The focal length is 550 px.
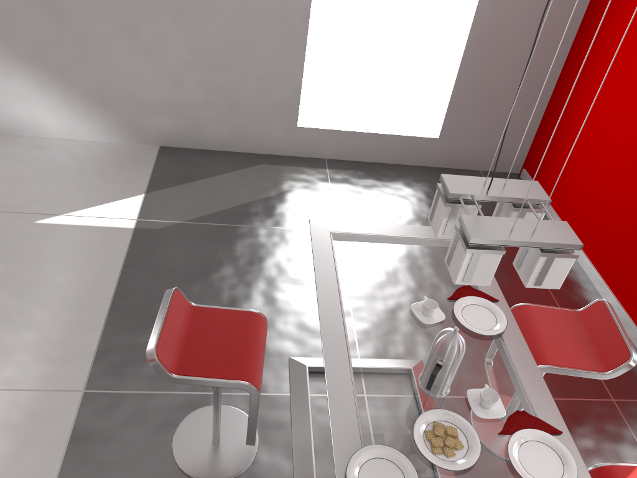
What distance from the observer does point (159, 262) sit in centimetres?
369

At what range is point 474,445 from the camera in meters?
1.72

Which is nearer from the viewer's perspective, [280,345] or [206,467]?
[206,467]

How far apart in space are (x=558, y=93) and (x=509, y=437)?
12.5 feet

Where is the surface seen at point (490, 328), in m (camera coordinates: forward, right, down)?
(2.16, 0.67, 0.35)

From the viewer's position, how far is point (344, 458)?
1.65m

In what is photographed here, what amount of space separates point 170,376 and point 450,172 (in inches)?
148

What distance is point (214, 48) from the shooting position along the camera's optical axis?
4.40 meters

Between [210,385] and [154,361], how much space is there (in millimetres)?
236

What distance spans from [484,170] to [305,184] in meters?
1.82

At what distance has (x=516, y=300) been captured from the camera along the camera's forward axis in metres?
3.86

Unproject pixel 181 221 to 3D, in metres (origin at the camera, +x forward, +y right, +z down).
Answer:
(4.08, -1.01, -0.13)

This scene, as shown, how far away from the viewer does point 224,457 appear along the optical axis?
265cm

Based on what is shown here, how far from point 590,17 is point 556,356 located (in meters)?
3.17

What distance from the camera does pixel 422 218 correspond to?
4.51 metres

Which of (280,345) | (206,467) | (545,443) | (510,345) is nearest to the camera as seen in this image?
(545,443)

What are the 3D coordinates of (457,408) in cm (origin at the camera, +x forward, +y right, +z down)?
(184, 46, 57)

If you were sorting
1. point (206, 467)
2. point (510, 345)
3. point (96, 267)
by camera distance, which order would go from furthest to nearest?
point (96, 267) > point (206, 467) > point (510, 345)

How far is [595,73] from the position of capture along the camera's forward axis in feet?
14.0

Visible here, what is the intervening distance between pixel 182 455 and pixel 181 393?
0.37 meters

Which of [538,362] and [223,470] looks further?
[223,470]

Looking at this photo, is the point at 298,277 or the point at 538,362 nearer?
the point at 538,362

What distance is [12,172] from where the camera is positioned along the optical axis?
169 inches
